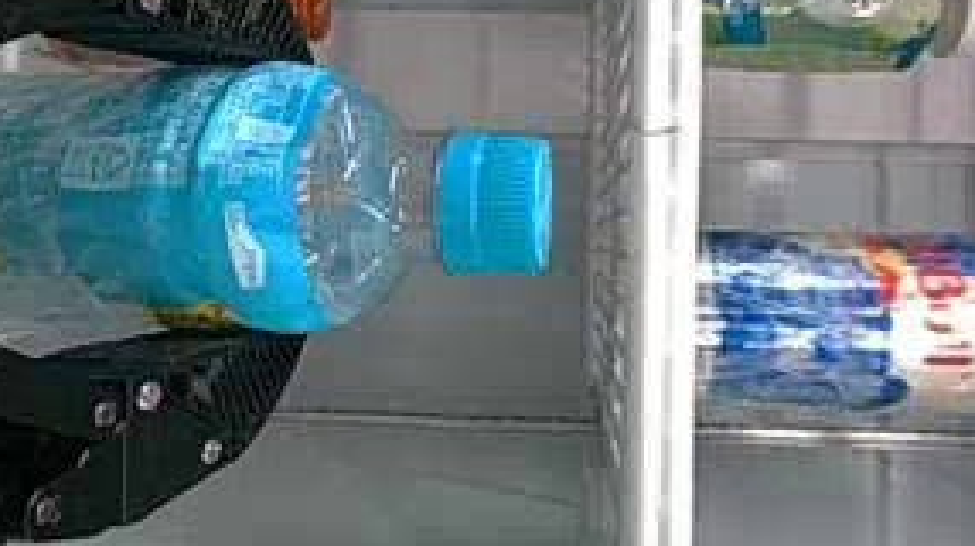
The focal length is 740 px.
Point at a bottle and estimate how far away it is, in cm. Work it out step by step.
Position in the image: (219, 196)
Endpoints: (234, 68), (246, 327)
Apparent size = √((246 - 234)² + (327 - 68)²) = 259 px
Real size ≈ 5.5 cm
Depth = focal length · real size / apparent size = 740 · 5.5 / 259 = 15.7 cm
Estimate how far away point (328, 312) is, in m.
0.163
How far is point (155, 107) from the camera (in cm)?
15.3
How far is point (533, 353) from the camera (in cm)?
50.1
